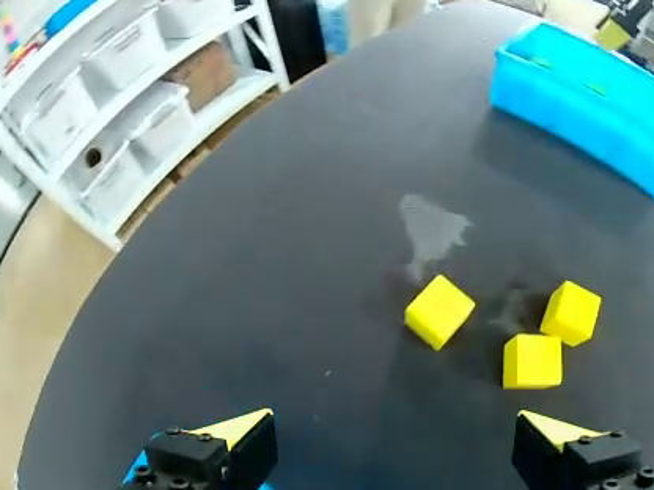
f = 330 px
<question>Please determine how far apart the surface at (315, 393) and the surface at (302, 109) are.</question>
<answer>Somewhere around 11.7 inches.</answer>
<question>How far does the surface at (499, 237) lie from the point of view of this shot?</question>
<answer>About 9.1 inches.</answer>
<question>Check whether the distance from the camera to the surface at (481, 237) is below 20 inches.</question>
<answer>Yep</answer>
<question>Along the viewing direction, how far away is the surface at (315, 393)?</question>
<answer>I'd estimate 8.0 inches.</answer>
